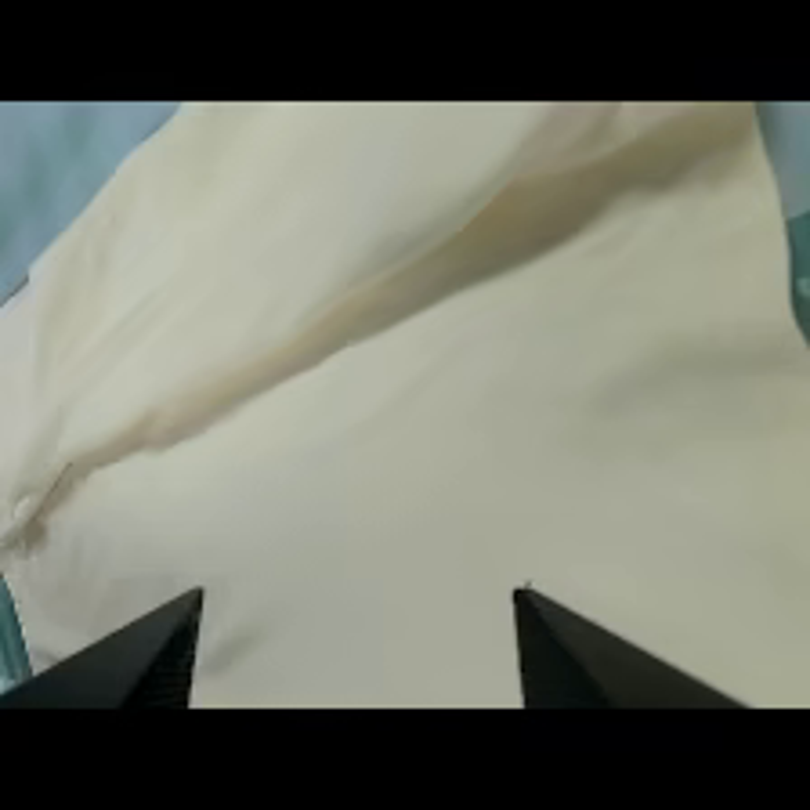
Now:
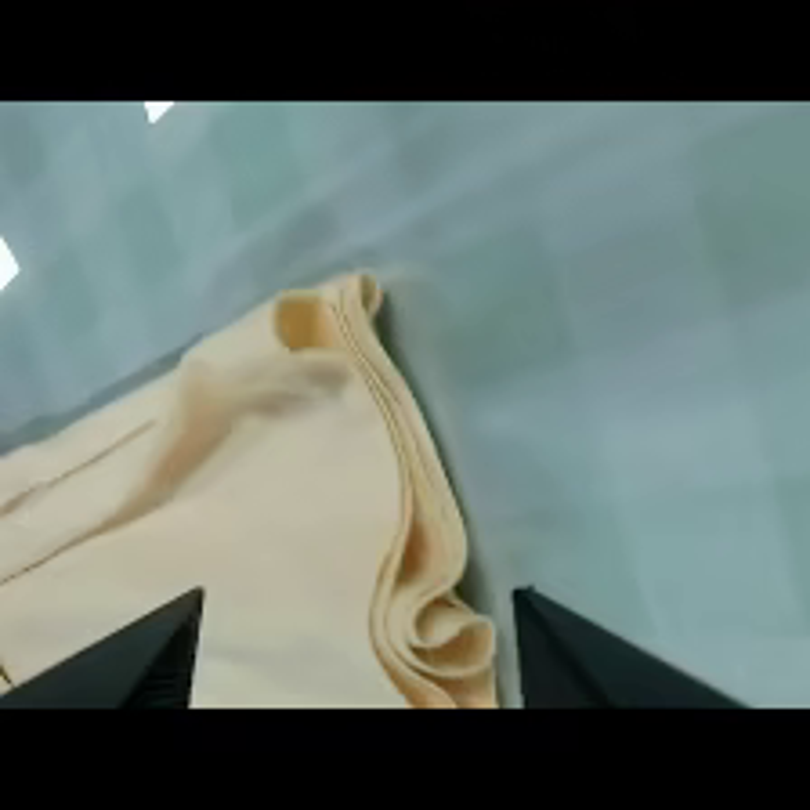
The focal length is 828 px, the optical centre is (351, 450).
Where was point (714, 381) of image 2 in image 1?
out of view
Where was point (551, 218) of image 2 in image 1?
out of view
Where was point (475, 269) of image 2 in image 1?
out of view
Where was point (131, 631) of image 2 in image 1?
on the gripper
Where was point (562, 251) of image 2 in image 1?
out of view
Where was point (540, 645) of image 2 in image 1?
on the gripper
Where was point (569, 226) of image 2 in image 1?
out of view
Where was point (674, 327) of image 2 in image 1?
out of view
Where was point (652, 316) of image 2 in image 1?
out of view
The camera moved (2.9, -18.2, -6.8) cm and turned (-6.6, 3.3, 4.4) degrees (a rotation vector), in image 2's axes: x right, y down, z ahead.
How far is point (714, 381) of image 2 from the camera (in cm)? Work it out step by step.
In image 1: out of view, so can't triangulate
Estimated depth ≈ 20.9 cm
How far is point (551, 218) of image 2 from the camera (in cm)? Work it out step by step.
In image 1: out of view, so can't triangulate
Estimated depth ≈ 22.6 cm
